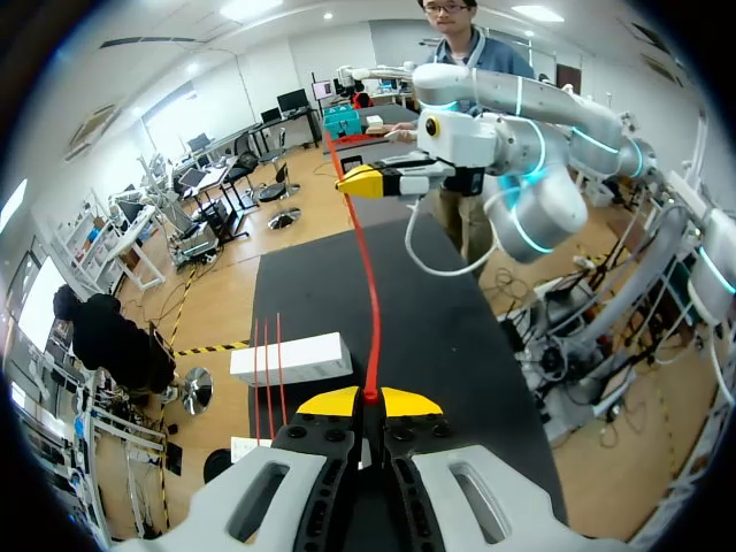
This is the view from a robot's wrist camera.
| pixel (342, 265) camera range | 790 mm |
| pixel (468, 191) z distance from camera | 280 mm |
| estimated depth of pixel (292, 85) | 3347 mm |
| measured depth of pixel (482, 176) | 269 mm |
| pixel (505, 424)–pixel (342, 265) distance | 662 mm |
